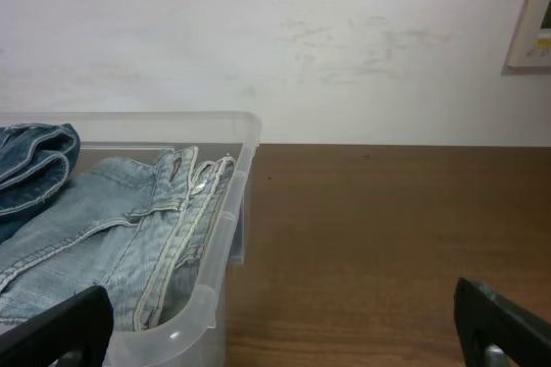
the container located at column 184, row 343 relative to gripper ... 3.2 cm left, 3.6 cm down and 1.6 cm forward
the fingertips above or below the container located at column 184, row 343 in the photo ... above
